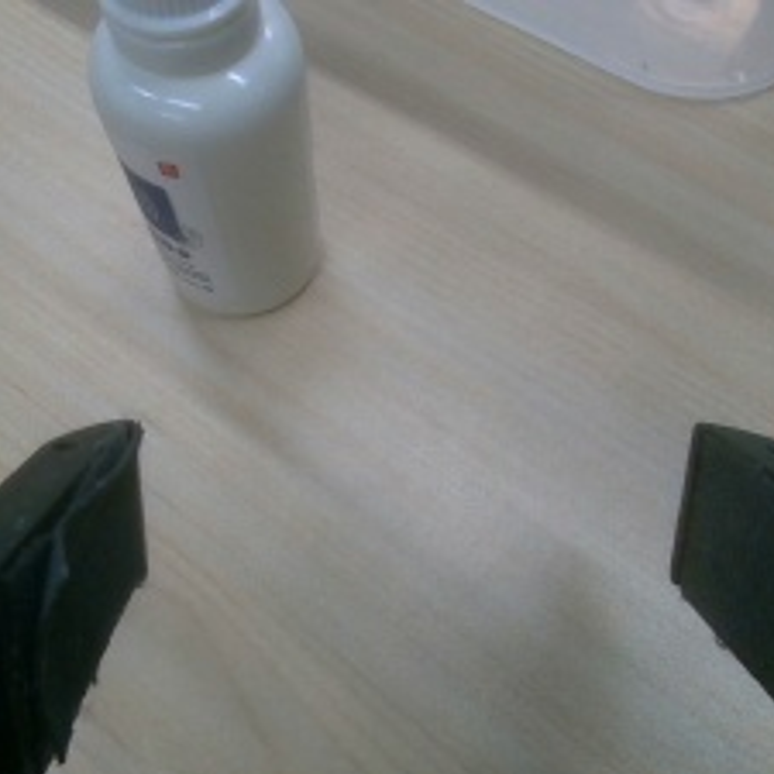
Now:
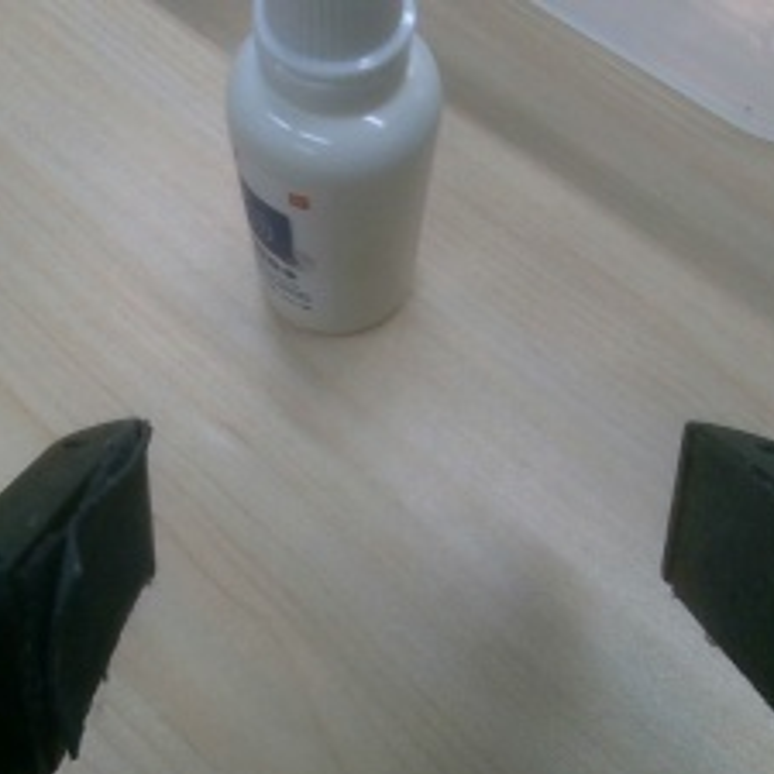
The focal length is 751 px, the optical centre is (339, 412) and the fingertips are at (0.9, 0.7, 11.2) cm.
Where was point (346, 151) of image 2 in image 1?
[214, 114]
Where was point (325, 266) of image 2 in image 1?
[213, 240]
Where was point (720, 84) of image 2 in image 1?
[613, 43]
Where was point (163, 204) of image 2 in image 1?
[72, 205]
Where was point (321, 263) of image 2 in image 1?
[209, 236]
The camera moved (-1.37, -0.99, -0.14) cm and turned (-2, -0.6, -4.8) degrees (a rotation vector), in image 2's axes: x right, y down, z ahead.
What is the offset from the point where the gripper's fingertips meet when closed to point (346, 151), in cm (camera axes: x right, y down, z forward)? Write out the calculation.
In image 1: (214, 114)
Lens distortion: small
Corrected for the turn = (214, 114) rotated by (2, 0.6, 4.8) degrees = (247, 74)
Parallax in x = 247 - 346 = -99 px
Pixels from centre = 247 - 339 = -92 px
Depth = (focal length · move right - pixels from centre · move ahead) / parallax = (751 · (-1.37) - (-92) · (-0.14)) / (-99) = (-1028.87 - 12.88) / (-99) = -1041.75 / (-99) = 10.5 cm
Right of the camera = (x - centre x) · depth / focal length = (346 - 339) · 10.5 / 751 = 0.1 cm
Down from the camera = (y - centre y) · depth / focal length = (151 - 412) · 10.5 / 751 = -3.6 cm
From the fingertips = (right, down, depth) - fingertips = (0.1, -3.6, 10.5) - (0.9, 0.7, 11.2) = (-0.8, -4.3, -0.7) cm
Between the fingers? no
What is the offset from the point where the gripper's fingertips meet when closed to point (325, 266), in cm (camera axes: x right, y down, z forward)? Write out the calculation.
In image 1: (213, 240)
Lens distortion: small
Corrected for the turn = (213, 240) rotated by (2, 0.6, 4.8) degrees = (236, 203)
Parallax in x = 236 - 325 = -89 px
Pixels from centre = 236 - 339 = -103 px
Depth = (focal length · move right - pixels from centre · move ahead) / parallax = (751 · (-1.37) - (-103) · (-0.14)) / (-89) = (-1028.87 - 14.42) / (-89) = -1043.29 / (-89) = 11.7 cm
Right of the camera = (x - centre x) · depth / focal length = (325 - 339) · 11.7 / 751 = -0.2 cm
Down from the camera = (y - centre y) · depth / focal length = (266 - 412) · 11.7 / 751 = -2.3 cm
From the fingertips = (right, down, depth) - fingertips = (-0.2, -2.3, 11.7) - (0.9, 0.7, 11.2) = (-1.1, -3.0, 0.5) cm
Between the fingers? no
